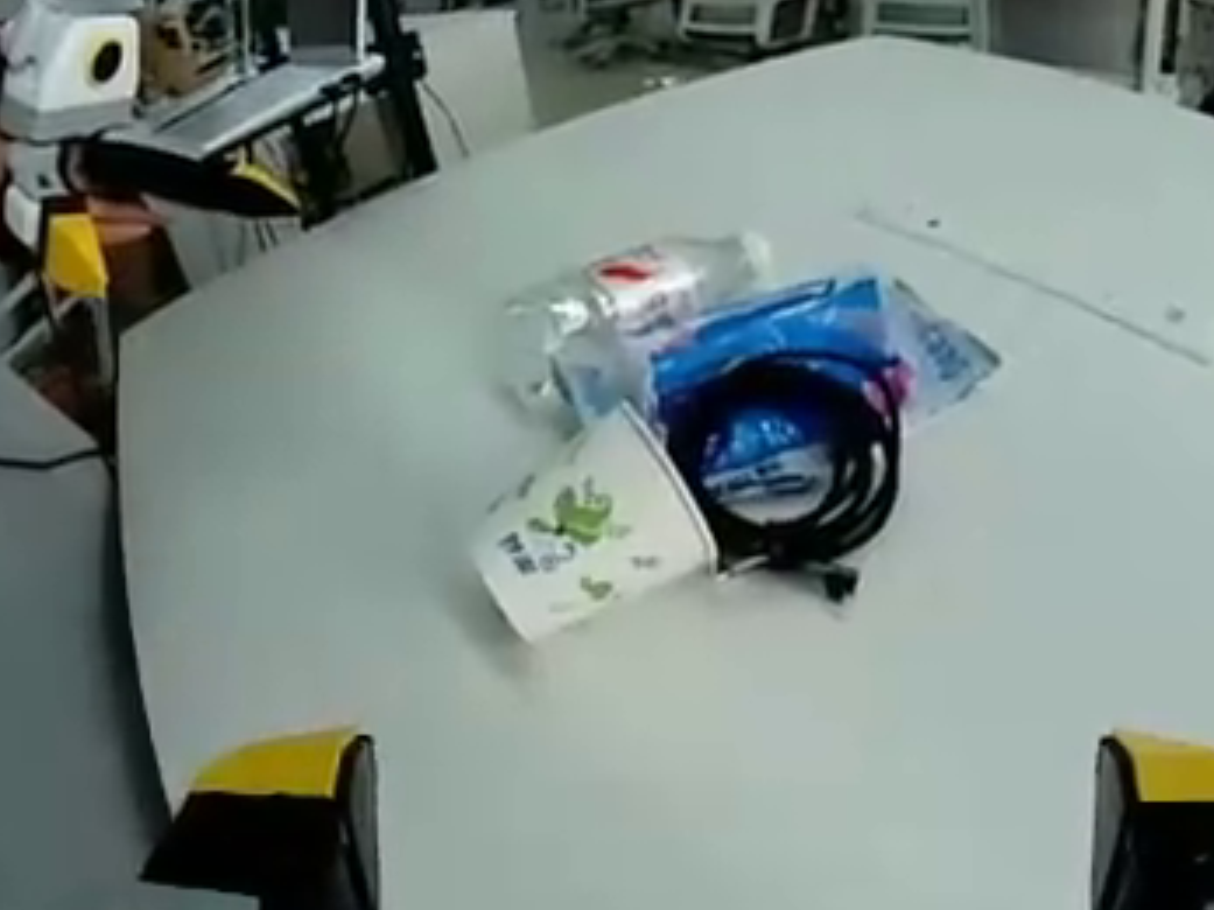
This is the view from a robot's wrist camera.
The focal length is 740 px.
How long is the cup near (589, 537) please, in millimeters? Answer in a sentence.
Lengthwise, the cup near (589, 537) comes in at around 83 millimeters.

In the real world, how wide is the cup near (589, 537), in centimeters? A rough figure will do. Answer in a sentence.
The real width of the cup near (589, 537) is roughly 6 centimeters.

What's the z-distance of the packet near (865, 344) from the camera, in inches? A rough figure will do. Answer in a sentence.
The packet near (865, 344) lies at roughly 14 inches from the camera.

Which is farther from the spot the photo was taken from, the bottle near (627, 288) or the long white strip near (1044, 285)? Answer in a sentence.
Between the bottle near (627, 288) and the long white strip near (1044, 285), the object deeper in the scene is the long white strip.

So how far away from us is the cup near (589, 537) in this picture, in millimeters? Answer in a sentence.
In this image, the depth of the cup near (589, 537) is roughly 259 millimeters.

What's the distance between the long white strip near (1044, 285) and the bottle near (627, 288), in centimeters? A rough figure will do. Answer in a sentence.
The segment joining the long white strip near (1044, 285) and the bottle near (627, 288) has a length of 28 centimeters.

